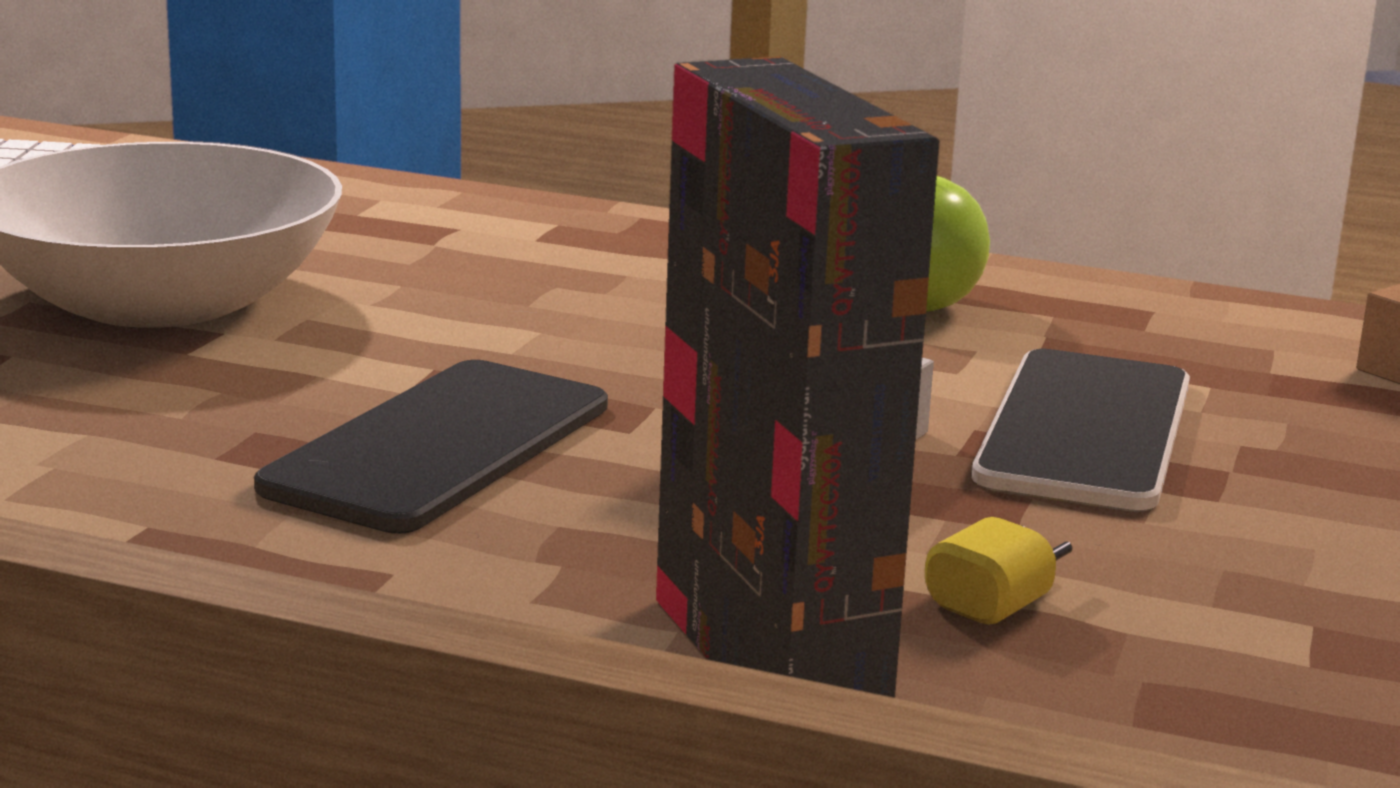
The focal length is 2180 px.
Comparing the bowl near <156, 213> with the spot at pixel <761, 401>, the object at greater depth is the bowl near <156, 213>.
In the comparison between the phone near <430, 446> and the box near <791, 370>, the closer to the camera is the box.
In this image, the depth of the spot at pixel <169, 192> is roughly 1074 millimeters.
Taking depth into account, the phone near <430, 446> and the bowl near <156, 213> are 295 millimeters apart.
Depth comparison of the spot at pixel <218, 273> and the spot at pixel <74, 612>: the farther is the spot at pixel <218, 273>.
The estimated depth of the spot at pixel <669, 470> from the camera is 725 millimeters.
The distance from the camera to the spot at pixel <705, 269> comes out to 677 millimeters.
